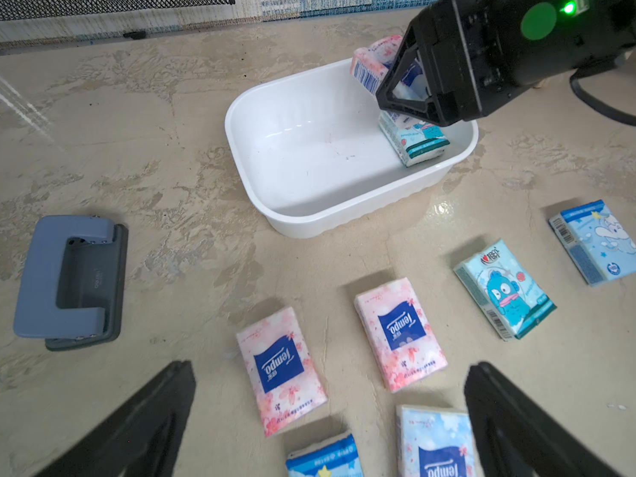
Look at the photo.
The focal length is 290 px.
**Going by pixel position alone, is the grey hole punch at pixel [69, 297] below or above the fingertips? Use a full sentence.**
The grey hole punch at pixel [69, 297] appears above the fingertips in the shot.

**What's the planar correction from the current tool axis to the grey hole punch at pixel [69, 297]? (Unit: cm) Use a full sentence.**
To line the gripper up with the grey hole punch at pixel [69, 297] in its own frame, it should move 23.2 centimeters left and 9.1 centimeters down.

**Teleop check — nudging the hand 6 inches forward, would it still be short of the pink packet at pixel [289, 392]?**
No

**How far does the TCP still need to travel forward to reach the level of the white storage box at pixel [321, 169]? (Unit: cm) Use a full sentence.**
The forward offset of the white storage box at pixel [321, 169] from the gripper's fingertips along the approach axis is 25.8 centimeters.

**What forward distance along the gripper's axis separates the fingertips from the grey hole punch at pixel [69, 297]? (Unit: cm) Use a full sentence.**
In the gripper's forward direction, the gap from the tips to the grey hole punch at pixel [69, 297] measures 13.3 centimeters.

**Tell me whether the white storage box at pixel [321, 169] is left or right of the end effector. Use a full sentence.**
Aligning the TCP with the white storage box at pixel [321, 169] requires a shift to the left.

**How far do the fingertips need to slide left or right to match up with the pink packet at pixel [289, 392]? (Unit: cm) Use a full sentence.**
The lateral move that lines the hand up with the pink packet at pixel [289, 392] is 3.1 centimeters left.

